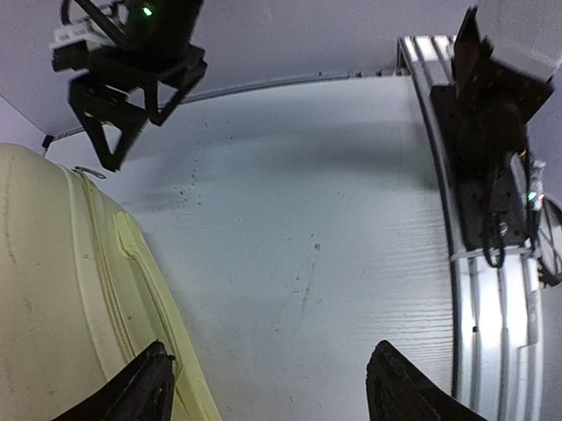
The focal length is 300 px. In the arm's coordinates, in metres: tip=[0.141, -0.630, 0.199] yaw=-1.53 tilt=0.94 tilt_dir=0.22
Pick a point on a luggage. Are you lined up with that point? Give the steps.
Luggage: pixel (86, 302)
Spot straight below the gripper: (321, 352)
Error right in the picture ≈ -0.146 m
Error up in the picture ≈ 0.025 m
Picture right, in the arm's axes = (cos(yaw), sin(yaw)) = (cos(-1.53), sin(-1.53)) = (0.041, -0.999)
Picture up, in the arm's axes = (-sin(yaw), cos(yaw)) = (0.999, 0.041)
Move = error right · picture right + error up · picture up = -0.146 · (0.041, -0.999) + 0.025 · (0.999, 0.041) = (0.019, 0.147) m
Target = tip + move = (0.141, -0.630) + (0.019, 0.147) = (0.160, -0.483) m
Length of the move = √(0.019² + 0.147²) = 0.148 m
Lined up (within 0.02 m)? 0.148 ≥ 0.02, so no
